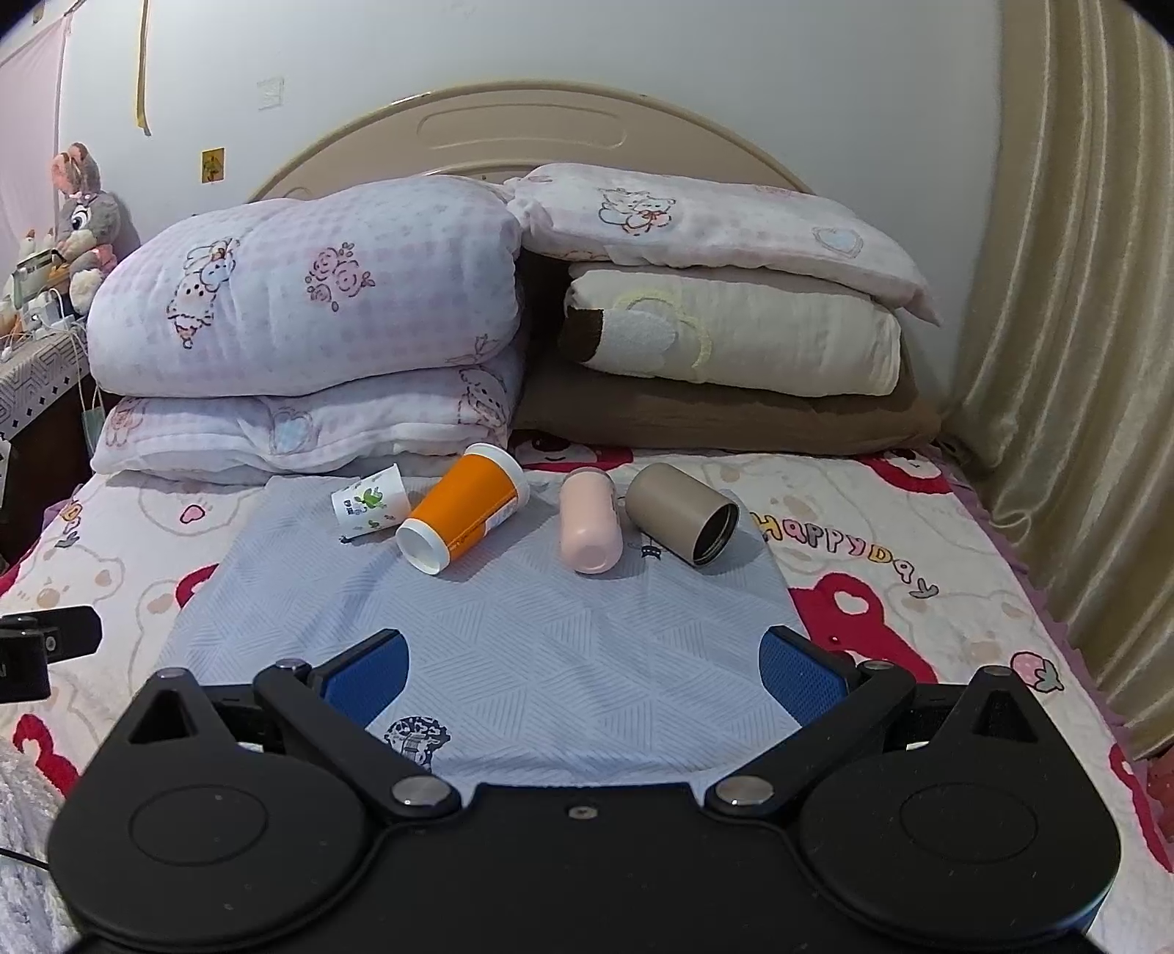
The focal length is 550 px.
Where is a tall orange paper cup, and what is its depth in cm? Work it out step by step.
Position in the image: (483, 488)
Endpoints: (401, 551), (515, 461)
Span in the image = √((515 − 401)² + (551 − 461)²) = 145 px
Actual span ≈ 15.0 cm
Depth = focal length × actual span / span in the image = 550 × 15.0 / 145 = 56.9 cm
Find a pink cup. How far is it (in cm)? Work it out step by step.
Position in the image: (588, 534)
Endpoints: (560, 521), (618, 521)
Span in the image = 618 − 560 = 58 px
Actual span ≈ 5.6 cm
Depth = focal length × actual span / span in the image = 550 × 5.6 / 58 = 53.1 cm
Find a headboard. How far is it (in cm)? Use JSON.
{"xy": [491, 130], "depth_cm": 84.6}
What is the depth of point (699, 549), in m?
0.525
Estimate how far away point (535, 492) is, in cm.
64.5
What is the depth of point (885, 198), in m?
0.906
